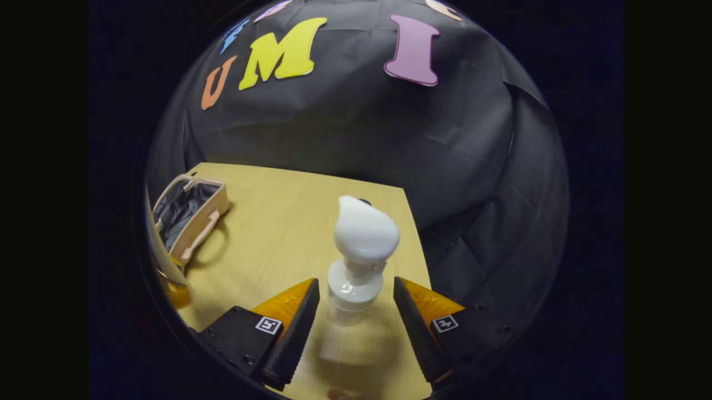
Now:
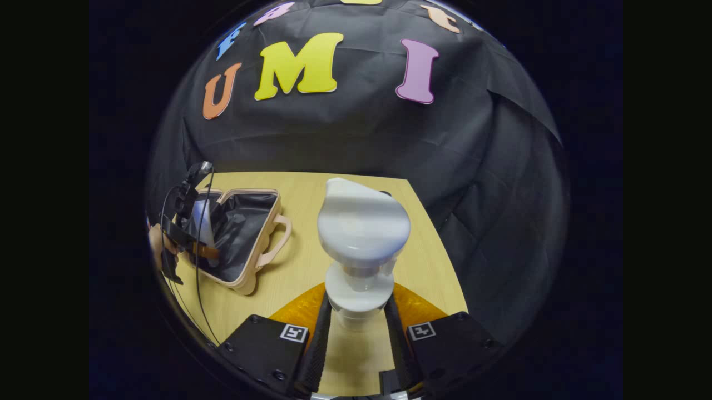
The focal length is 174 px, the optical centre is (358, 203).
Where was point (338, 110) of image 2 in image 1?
[313, 94]
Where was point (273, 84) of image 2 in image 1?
[255, 73]
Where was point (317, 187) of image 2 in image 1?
[286, 185]
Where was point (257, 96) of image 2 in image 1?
[240, 86]
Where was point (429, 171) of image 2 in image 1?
[433, 178]
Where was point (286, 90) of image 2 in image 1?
[264, 77]
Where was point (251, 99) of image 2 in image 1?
[236, 89]
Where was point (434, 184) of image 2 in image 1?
[440, 197]
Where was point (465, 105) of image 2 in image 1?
[482, 96]
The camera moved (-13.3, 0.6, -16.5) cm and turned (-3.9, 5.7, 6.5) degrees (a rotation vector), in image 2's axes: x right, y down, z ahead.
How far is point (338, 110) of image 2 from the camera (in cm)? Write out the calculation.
Same point in image 1: (313, 94)
Lens distortion: too large to triangulate
Estimated depth ≈ 52.9 cm
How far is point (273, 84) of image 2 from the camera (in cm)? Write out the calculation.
Same point in image 1: (255, 73)
Lens distortion: too large to triangulate
Estimated depth ≈ 44.7 cm
